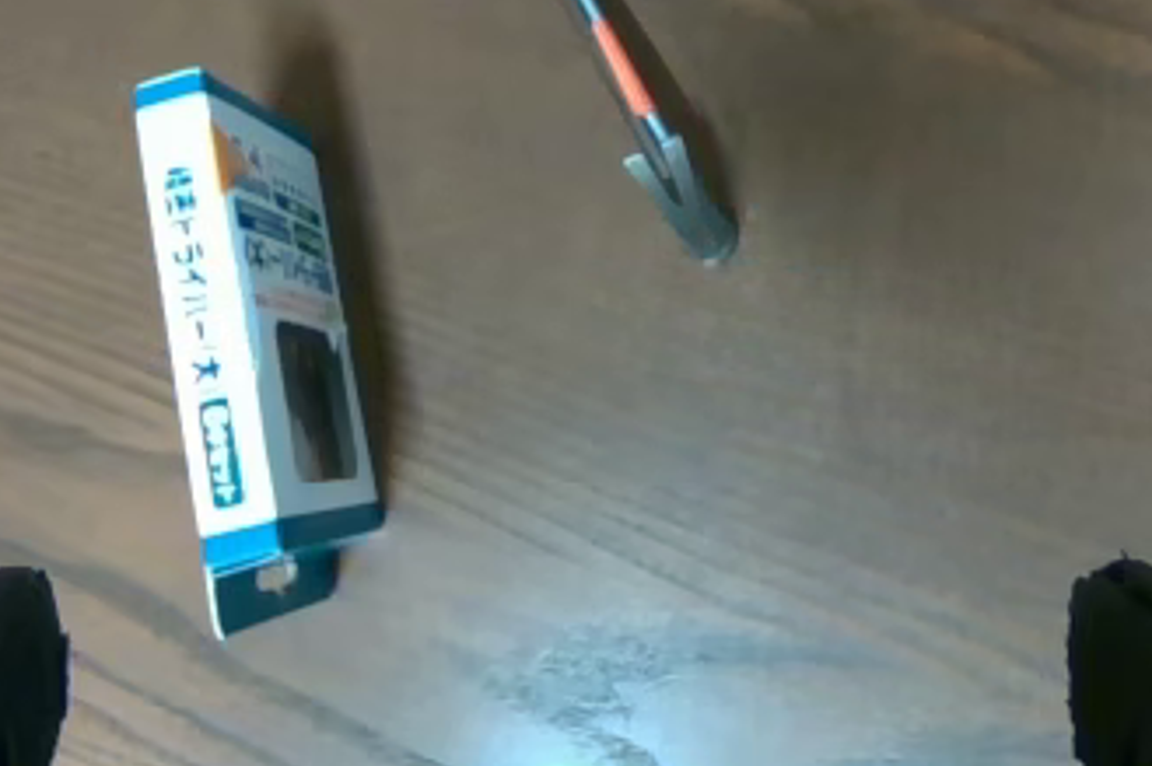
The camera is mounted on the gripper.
What's the camera's distance to the blue-and-white box at (285, 494) (inches)? 11.5 inches.
What's the biggest dimension of the blue-and-white box at (285, 494) (inches)? 6.0 inches.
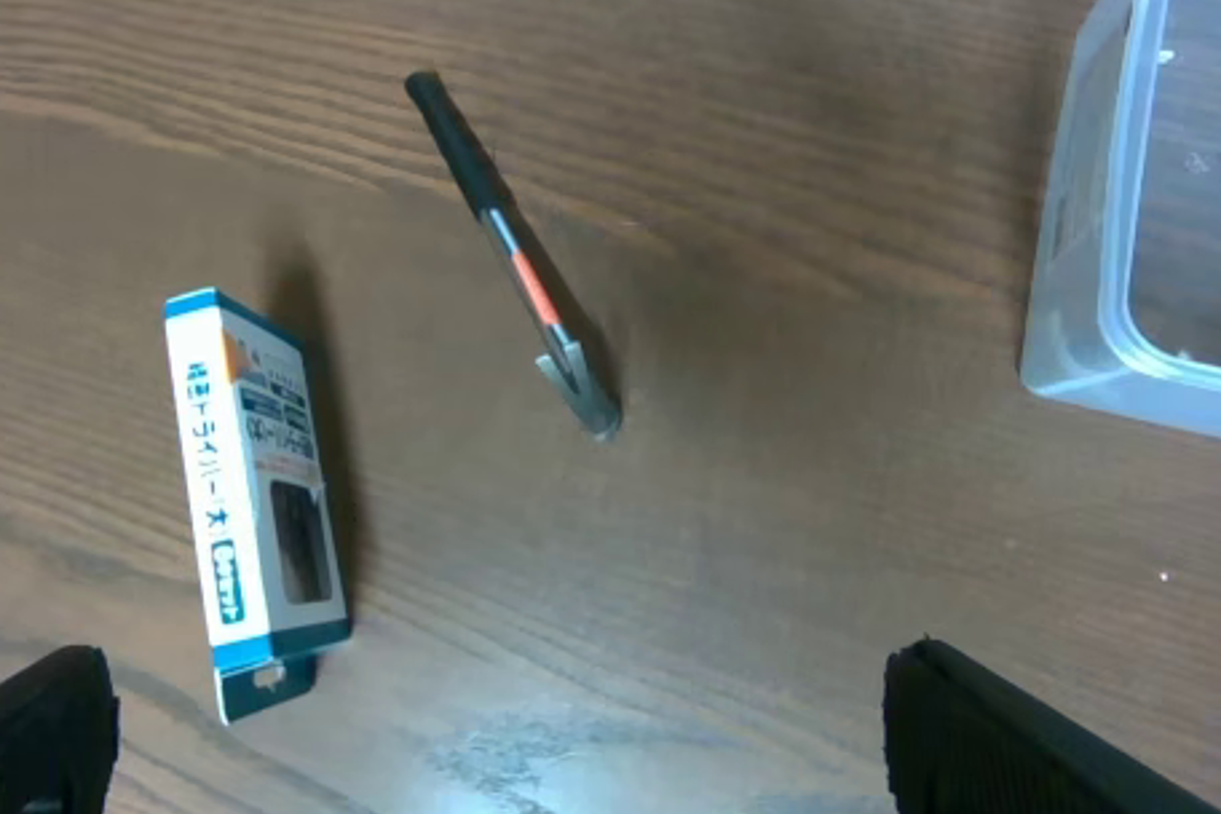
What's the camera's distance to the blue-and-white box at (236, 360) (inches)? 12.3 inches.
